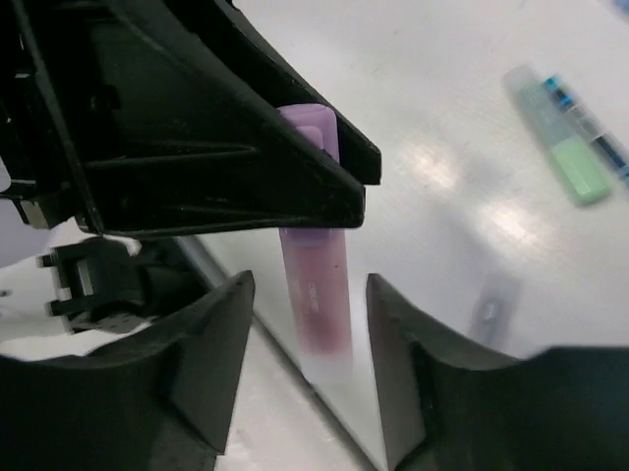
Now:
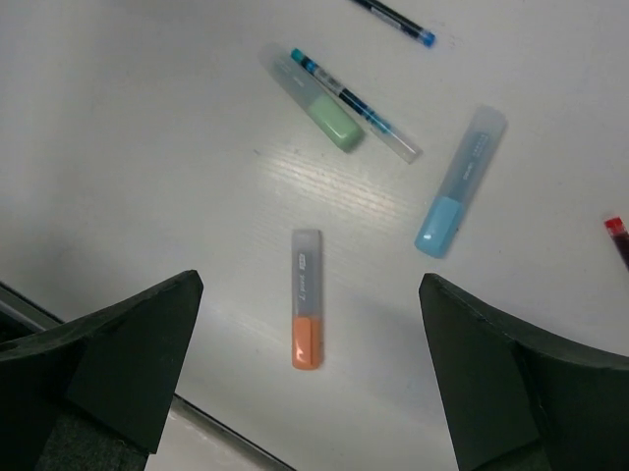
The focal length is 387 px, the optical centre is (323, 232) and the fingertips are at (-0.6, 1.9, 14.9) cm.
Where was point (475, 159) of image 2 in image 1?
out of view
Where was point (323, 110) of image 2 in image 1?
[568, 155]
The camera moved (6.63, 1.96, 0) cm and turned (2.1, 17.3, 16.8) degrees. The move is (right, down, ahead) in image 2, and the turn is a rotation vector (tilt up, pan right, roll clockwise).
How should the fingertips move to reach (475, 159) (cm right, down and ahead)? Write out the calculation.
In image 1: out of view, so can't triangulate
Estimated depth ≈ 28.8 cm
Right of the camera = (x - centre x) · depth / focal length = (475 - 323) · 28.8 / 387 = 11.3 cm
Down from the camera = (y - centre y) · depth / focal length = (159 - 232) · 28.8 / 387 = -5.4 cm
Offset = (right, down, depth) - fingertips = (11.3, -5.4, 28.8) - (-0.6, 1.9, 14.9) = (11.9, -7.3, 13.9) cm
Between the fingers? no
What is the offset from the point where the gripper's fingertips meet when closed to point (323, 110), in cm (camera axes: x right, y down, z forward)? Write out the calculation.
In image 1: (568, 155)
Lens distortion: small
Corrected for the turn = (568, 155) rotated by (-2.1, -17.3, -16.8) degrees = (402, 134)
Disparity in x = 402 - 323 = 79 px
Pixels from centre = 402 - 323 = 79 px
Depth = (focal length · move right - pixels from centre · move ahead) / disparity = (387 · 6.63 - 79 · 0) / 79 = (2565.81 - 0) / 79 = 2565.81 / 79 = 32.5 cm
Right of the camera = (x - centre x) · depth / focal length = (323 - 323) · 32.5 / 387 = 0.0 cm
Down from the camera = (y - centre y) · depth / focal length = (110 - 232) · 32.5 / 387 = -10.2 cm
Offset = (right, down, depth) - fingertips = (0.0, -10.2, 32.5) - (-0.6, 1.9, 14.9) = (0.6, -12.1, 17.6) cm
Between the fingers? no
